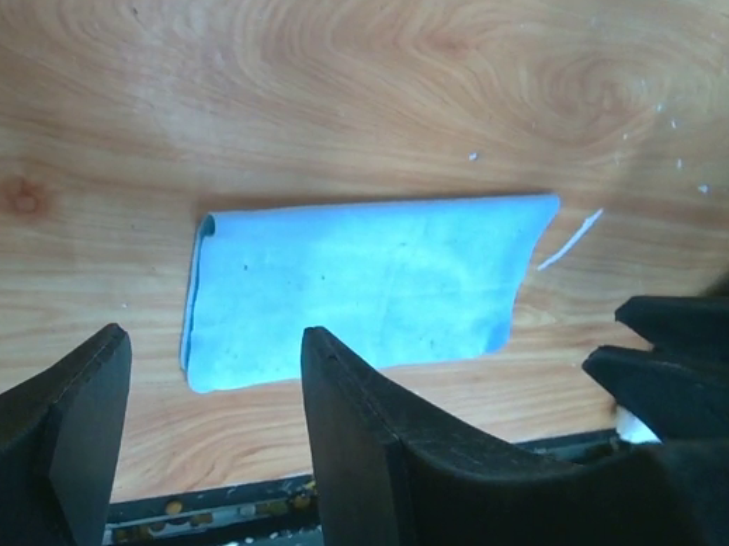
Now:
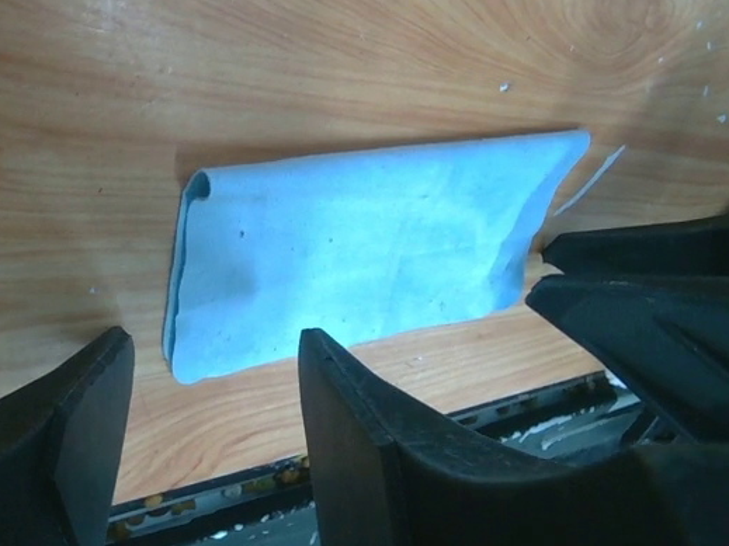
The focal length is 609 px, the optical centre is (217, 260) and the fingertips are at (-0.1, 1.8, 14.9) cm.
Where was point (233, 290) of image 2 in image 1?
[239, 314]
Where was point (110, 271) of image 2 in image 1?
[138, 291]
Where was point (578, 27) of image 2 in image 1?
[536, 108]
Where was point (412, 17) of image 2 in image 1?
[383, 101]
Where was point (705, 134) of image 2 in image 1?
[687, 202]
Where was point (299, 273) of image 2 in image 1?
[297, 303]
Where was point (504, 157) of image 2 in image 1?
[476, 215]
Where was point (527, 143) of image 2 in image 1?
[497, 204]
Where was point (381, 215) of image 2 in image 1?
[367, 259]
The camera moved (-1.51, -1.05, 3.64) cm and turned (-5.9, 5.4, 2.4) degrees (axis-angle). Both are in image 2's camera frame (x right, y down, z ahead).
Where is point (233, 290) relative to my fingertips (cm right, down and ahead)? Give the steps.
Match in image 1: (239, 314)
Lens distortion: small
With the camera's turn undone = (239, 314) rotated by (5.9, -5.4, -2.4) degrees = (182, 251)
Parallax in x = 182 - 233 = -51 px
Pixels from centre = 182 - 217 = -35 px
Depth = (focal length * move right - pixels from centre * move ahead) / parallax = (609 * (-1.51) - (-35) * 3.64) / (-51) = (-919.59 - (-127.4)) / (-51) = -792.19 / (-51) = 15.5 cm
Right of the camera = (x - centre x) * depth / focal length = (233 - 217) * 15.5 / 609 = 0.4 cm
Down from the camera = (y - centre y) * depth / focal length = (290 - 260) * 15.5 / 609 = 0.8 cm
From the fingertips = (right, down, depth) - fingertips = (0.4, 0.8, 15.5) - (-0.1, 1.8, 14.9) = (0.5, -1.0, 0.6) cm
Between the fingers? maybe
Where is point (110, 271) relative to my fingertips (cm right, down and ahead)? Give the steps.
Match in image 1: (138, 291)
Lens distortion: small
With the camera's turn undone = (138, 291) rotated by (5.9, -5.4, -2.4) degrees = (79, 233)
Parallax in y = 233 - 271 = -38 px
Pixels from centre = 233 - 260 = -27 px
Depth = (focal length * move down - pixels from centre * move ahead) / parallax = (609 * (-1.05) - (-27) * 3.64) / (-38) = (-639.45 - (-98.28)) / (-38) = -541.17 / (-38) = 14.2 cm
Right of the camera = (x - centre x) * depth / focal length = (110 - 217) * 14.2 / 609 = -2.5 cm
Down from the camera = (y - centre y) * depth / focal length = (271 - 260) * 14.2 / 609 = 0.3 cm
From the fingertips = (right, down, depth) - fingertips = (-2.5, 0.3, 14.2) - (-0.1, 1.8, 14.9) = (-2.4, -1.5, -0.7) cm
Between the fingers? maybe
